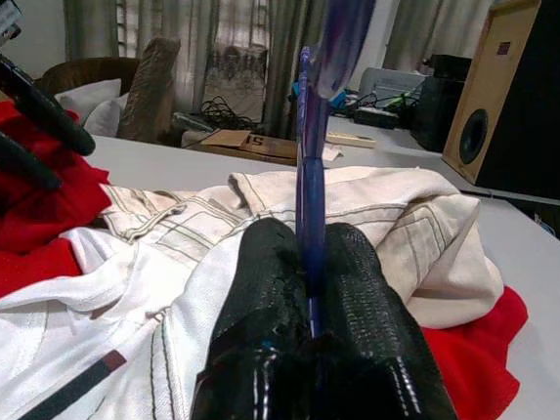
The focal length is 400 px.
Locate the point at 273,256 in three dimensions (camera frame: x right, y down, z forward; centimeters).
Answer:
(-0.1, 0.9, 7.5)

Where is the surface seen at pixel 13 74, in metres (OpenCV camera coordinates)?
(-0.172, -0.087, 0.252)

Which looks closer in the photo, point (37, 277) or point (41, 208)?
point (37, 277)

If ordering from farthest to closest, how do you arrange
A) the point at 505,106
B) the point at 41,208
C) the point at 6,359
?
the point at 505,106
the point at 41,208
the point at 6,359

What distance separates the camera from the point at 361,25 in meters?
0.059

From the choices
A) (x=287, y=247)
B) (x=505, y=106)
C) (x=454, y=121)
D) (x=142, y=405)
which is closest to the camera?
(x=287, y=247)

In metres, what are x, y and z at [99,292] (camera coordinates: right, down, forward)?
(-0.089, 0.041, 0.191)

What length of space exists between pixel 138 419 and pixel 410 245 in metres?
0.171

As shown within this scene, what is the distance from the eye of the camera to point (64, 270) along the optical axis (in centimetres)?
20.8

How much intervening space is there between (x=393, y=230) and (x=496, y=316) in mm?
163

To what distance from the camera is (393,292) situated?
70 millimetres

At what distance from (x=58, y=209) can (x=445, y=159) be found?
0.874 m

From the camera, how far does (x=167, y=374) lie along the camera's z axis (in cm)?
12.1

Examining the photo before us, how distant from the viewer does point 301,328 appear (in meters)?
0.062

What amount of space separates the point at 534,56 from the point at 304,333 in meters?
0.815

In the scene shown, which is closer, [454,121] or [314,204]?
[314,204]

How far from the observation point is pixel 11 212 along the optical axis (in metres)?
0.269

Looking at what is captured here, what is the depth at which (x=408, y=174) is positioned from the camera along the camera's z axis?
0.881 feet

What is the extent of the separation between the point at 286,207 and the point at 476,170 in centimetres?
64.7

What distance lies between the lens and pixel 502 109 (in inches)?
28.69

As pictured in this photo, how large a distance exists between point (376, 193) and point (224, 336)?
0.185 m

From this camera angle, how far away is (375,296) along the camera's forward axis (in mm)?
66

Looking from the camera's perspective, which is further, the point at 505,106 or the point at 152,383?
the point at 505,106
